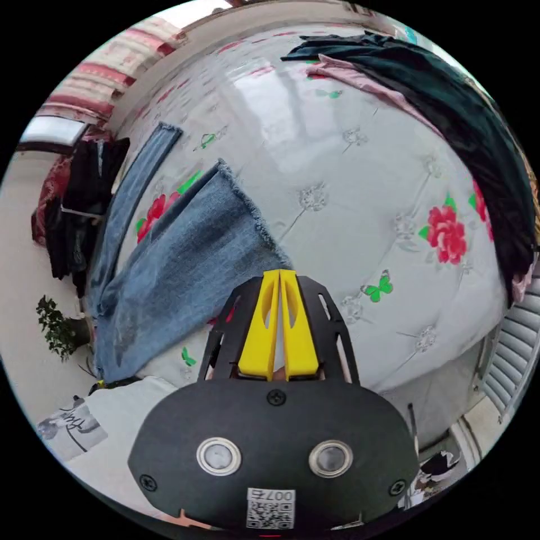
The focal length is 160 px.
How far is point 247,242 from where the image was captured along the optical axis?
0.655ft

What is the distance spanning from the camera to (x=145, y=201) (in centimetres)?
30.9

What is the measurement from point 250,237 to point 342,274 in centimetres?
12.2

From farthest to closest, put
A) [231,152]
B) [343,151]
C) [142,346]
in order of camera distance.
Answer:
[142,346], [231,152], [343,151]

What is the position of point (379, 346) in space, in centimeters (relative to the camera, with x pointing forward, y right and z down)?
(15.6, 13.6, 8.8)

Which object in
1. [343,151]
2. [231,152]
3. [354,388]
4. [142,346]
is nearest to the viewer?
[354,388]

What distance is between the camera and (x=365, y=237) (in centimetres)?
16.1

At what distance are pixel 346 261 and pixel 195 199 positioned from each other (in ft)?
0.76

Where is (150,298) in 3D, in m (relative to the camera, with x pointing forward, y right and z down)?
(0.253, -0.233, 0.046)

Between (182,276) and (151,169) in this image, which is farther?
(151,169)

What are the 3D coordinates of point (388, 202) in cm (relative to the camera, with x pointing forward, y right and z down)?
(14.8, 14.7, -8.9)

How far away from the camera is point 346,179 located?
163 millimetres

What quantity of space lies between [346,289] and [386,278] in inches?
1.99

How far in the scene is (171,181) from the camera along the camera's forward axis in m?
0.27

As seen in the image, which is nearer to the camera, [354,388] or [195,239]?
[354,388]

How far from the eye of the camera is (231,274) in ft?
0.68

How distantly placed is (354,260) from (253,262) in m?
0.12

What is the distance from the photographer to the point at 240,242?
0.20 metres

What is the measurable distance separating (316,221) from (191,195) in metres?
0.20

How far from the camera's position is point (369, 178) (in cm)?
15.4

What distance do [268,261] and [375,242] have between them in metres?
0.13

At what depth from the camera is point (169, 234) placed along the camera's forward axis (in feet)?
0.76
